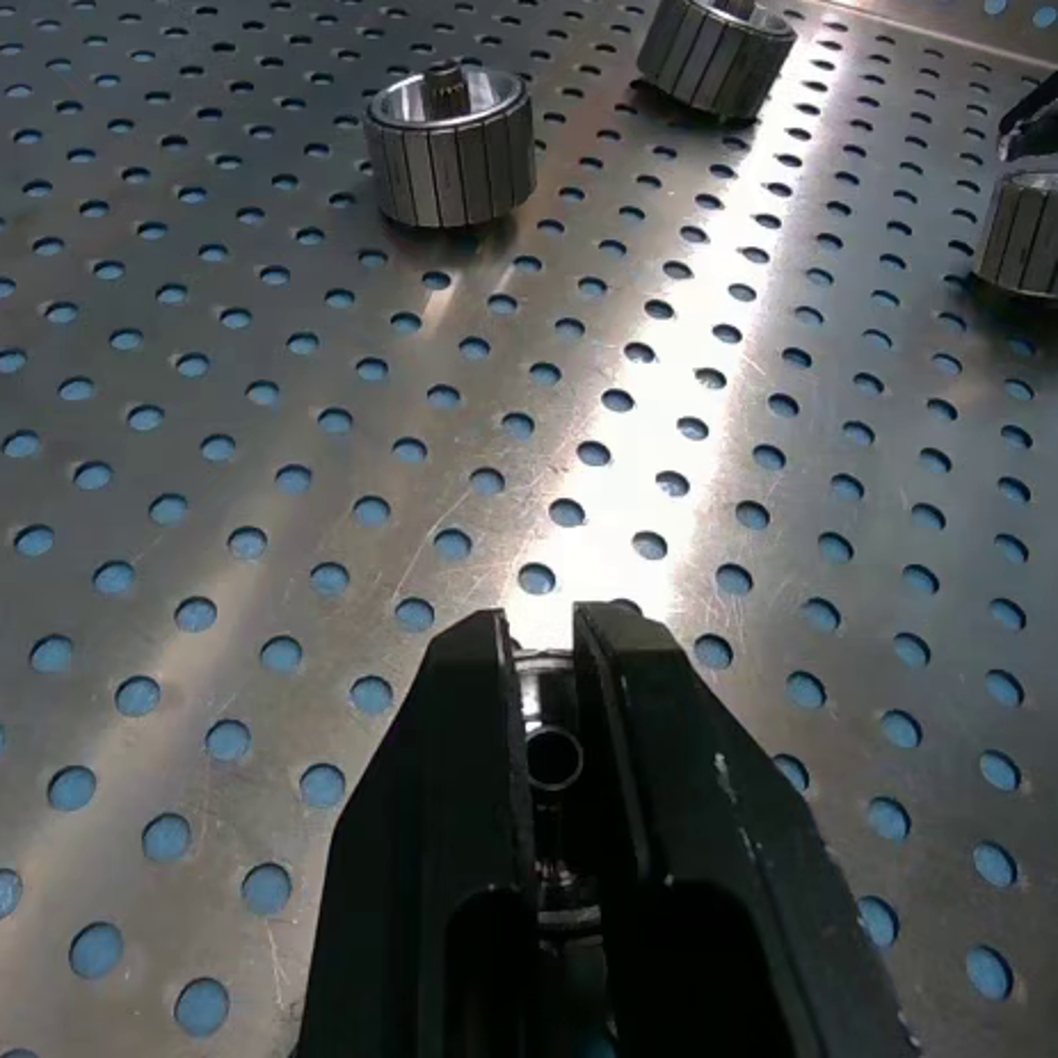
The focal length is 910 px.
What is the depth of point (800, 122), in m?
0.250
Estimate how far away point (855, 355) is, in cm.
19.4
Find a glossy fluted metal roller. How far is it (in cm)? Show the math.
Pixel: (451, 142)
Edge pixels: (369, 146), (533, 146)
Size in the image = 533 - 369 = 164 px
Real size ≈ 3.6 cm
Distance = focal length · real size / size in the image = 910 · 3.6 / 164 = 20.0 cm
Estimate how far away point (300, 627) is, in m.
0.145
